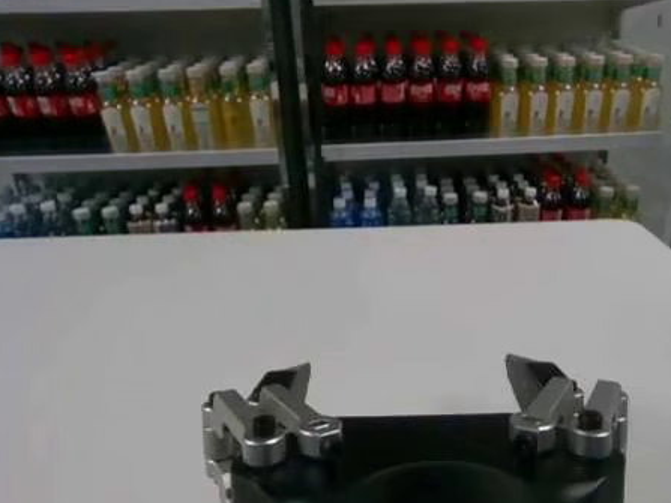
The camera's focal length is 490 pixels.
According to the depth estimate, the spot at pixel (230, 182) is 5 feet from the camera.
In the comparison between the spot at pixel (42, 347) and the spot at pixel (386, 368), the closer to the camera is the spot at pixel (386, 368).
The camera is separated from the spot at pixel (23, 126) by 4 feet.
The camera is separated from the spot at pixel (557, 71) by 4 feet.
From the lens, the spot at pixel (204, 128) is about 4 feet away.
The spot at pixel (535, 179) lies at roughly 4 feet from the camera.
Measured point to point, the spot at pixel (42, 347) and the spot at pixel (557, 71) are 4 feet apart.
